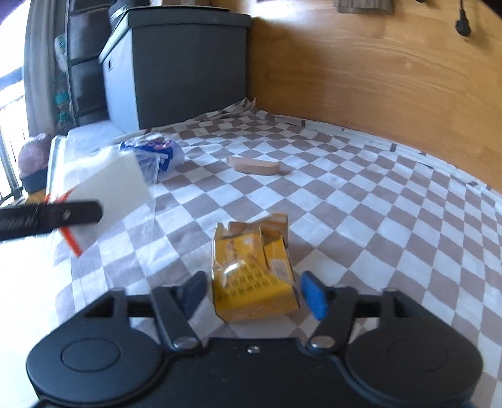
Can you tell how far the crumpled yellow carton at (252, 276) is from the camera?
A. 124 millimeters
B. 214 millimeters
A. 124 millimeters

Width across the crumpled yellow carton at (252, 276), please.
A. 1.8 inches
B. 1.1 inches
A. 1.8 inches

